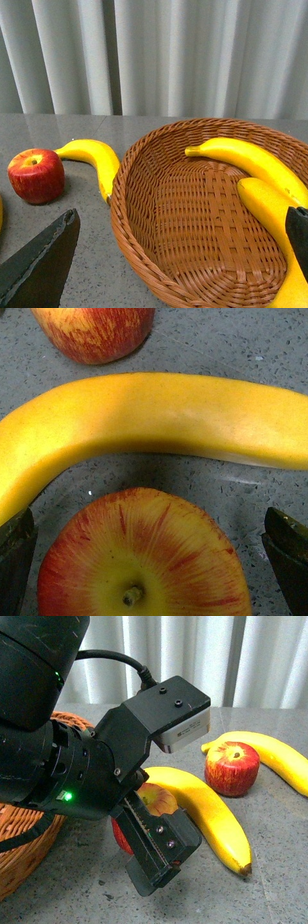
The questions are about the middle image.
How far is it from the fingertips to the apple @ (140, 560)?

That's about 28 millimetres.

